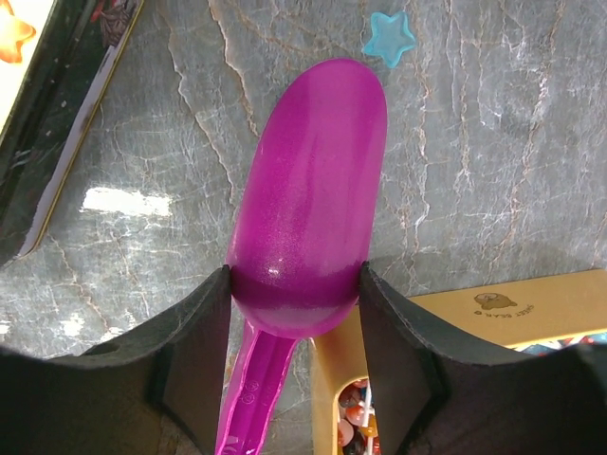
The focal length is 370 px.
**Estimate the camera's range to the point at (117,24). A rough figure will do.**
5 in.

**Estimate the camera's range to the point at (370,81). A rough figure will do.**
6 in.

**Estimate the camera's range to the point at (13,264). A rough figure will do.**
6 in.

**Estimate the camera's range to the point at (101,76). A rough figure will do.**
5 in.

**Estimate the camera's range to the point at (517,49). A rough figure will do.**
7 in.

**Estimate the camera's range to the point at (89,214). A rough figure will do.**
6 in.

